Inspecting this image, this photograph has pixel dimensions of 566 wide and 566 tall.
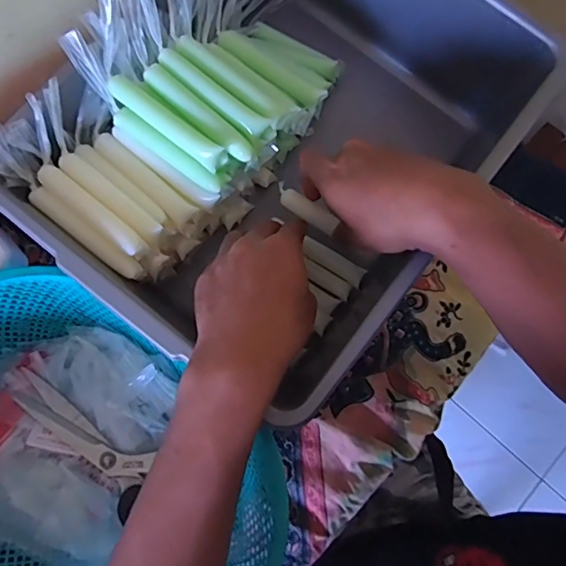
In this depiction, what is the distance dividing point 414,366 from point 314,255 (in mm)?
139

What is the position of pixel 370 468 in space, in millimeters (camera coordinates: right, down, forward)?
(78, 165, 455)

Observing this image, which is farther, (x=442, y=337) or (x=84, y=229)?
(x=442, y=337)

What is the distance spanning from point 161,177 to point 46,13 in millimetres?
151

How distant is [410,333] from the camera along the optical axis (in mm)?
477

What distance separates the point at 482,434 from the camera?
1.108 metres

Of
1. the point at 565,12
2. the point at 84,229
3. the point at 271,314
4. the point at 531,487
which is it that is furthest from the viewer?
the point at 531,487

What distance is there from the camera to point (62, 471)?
421mm

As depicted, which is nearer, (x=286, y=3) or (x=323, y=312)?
(x=323, y=312)

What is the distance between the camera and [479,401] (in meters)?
1.105

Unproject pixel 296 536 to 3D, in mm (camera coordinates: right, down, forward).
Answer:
(11, 216, 433)

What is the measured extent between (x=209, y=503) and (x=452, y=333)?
0.291m

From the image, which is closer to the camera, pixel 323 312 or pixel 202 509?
pixel 202 509

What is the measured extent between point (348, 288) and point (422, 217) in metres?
0.157

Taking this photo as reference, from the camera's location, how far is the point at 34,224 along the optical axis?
0.366 m

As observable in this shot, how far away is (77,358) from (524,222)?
1.200 feet

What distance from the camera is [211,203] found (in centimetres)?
41.1

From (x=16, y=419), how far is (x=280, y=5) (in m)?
0.473

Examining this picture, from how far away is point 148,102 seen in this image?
15.45 inches

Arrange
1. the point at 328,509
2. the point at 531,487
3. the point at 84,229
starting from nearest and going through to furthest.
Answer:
the point at 84,229 < the point at 328,509 < the point at 531,487

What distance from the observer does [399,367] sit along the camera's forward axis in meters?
0.472

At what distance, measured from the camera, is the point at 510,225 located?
0.329m

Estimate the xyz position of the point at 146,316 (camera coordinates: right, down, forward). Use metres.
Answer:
(-0.095, 0.024, 0.354)
